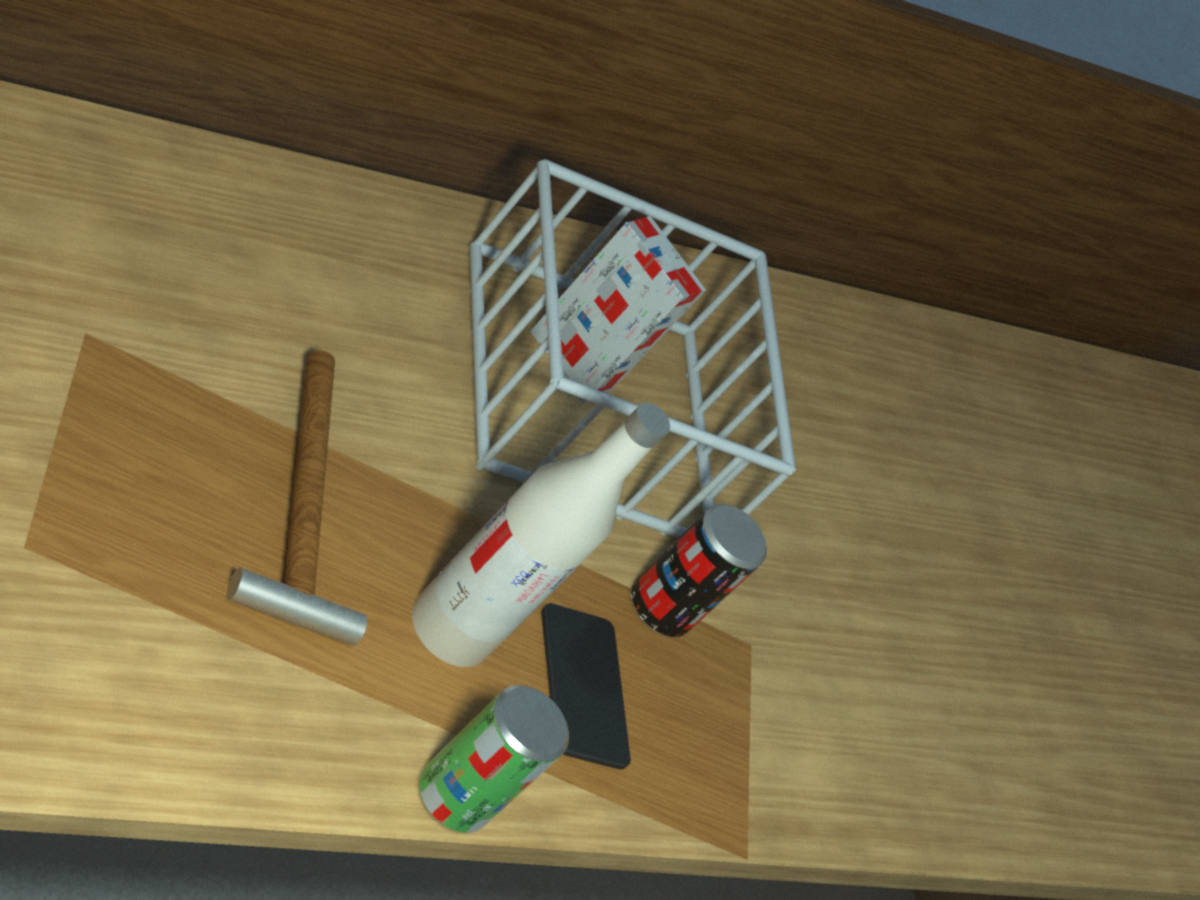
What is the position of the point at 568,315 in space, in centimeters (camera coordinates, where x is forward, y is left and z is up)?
(235.1, 2.9, 12.4)

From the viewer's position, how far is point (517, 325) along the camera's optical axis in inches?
88.76

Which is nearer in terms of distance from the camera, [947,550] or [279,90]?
[279,90]

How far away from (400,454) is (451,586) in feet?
0.622

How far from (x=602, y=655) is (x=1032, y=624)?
1.905ft

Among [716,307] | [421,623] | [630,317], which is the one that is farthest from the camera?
[716,307]

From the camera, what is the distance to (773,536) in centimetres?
241.0

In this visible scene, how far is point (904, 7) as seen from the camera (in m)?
2.498

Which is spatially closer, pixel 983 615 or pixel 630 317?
pixel 630 317

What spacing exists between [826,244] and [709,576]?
2.300 feet

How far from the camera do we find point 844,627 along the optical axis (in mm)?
2390

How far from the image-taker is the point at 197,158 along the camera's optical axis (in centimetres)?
226.7

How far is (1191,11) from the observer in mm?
5632

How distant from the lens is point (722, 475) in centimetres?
226.2

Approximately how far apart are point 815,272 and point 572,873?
2.713ft

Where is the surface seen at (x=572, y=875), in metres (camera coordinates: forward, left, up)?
(3.125, 0.034, -0.522)

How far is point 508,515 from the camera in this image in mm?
1990
